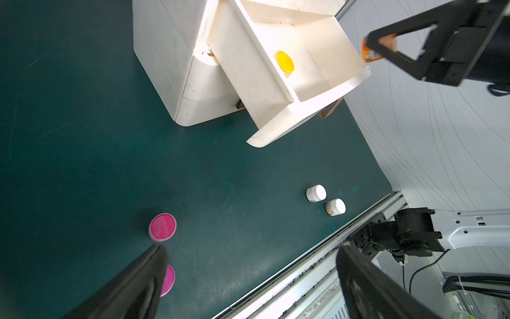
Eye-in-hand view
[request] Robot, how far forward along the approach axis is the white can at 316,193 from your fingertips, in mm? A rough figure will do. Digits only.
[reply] 265
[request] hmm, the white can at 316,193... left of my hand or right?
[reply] right
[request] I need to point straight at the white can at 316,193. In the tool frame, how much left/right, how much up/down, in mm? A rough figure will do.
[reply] right 146 / down 170
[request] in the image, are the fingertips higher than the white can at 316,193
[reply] no
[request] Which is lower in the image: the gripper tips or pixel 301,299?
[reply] pixel 301,299
